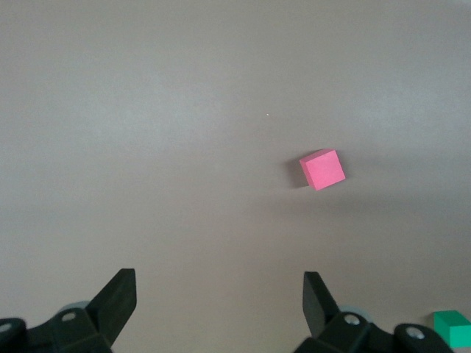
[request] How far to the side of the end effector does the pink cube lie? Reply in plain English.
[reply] Approximately 0.165 meters to the right.
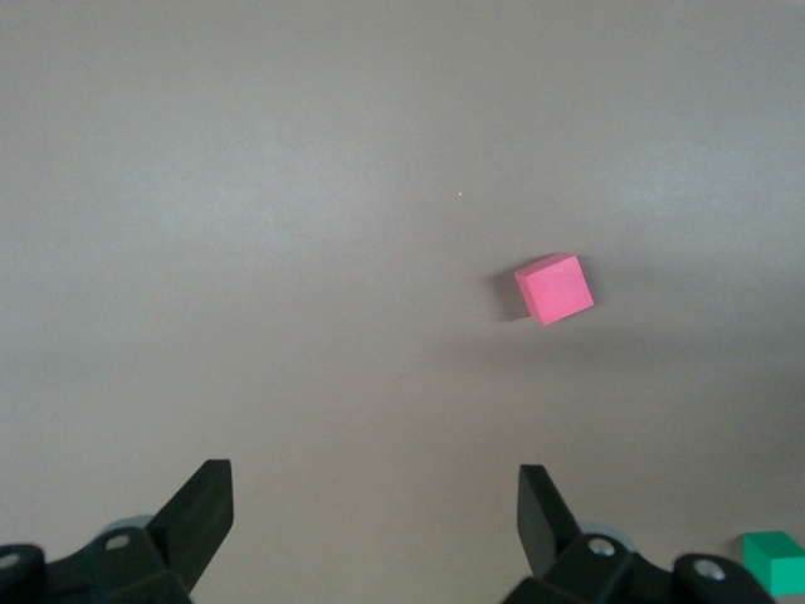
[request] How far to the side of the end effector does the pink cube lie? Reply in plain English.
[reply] Approximately 0.167 meters to the right.
